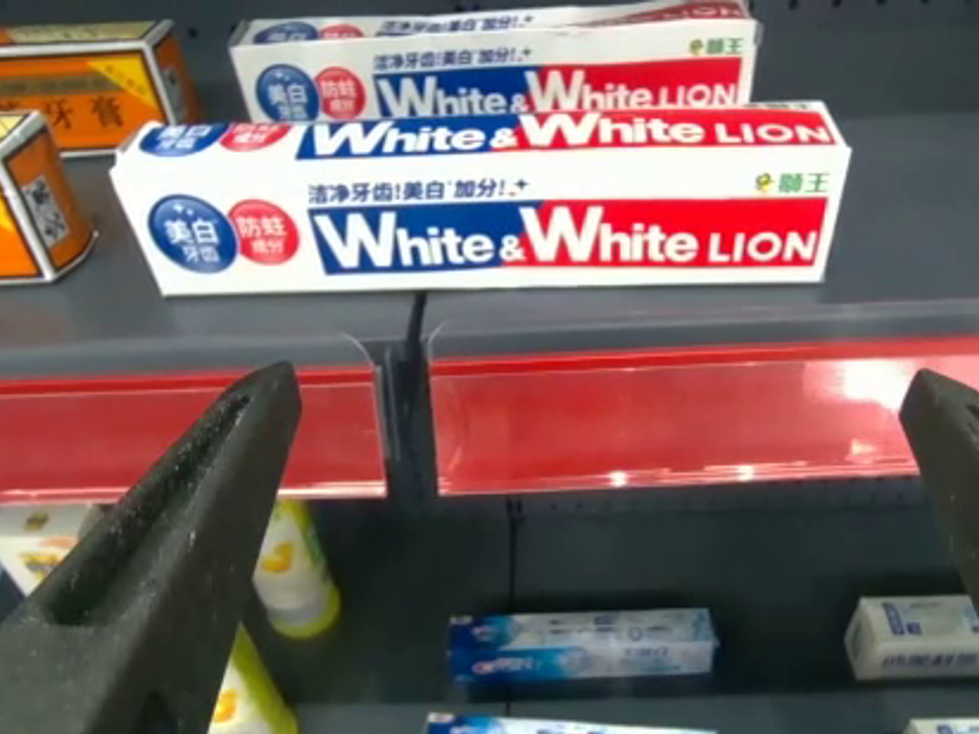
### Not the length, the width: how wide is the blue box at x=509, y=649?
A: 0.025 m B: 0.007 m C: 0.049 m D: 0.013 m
C

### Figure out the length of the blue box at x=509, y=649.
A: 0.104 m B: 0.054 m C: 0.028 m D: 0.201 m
D

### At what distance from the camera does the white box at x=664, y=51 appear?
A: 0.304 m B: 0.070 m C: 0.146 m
A

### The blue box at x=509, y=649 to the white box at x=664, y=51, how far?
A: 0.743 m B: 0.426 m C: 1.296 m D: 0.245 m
B

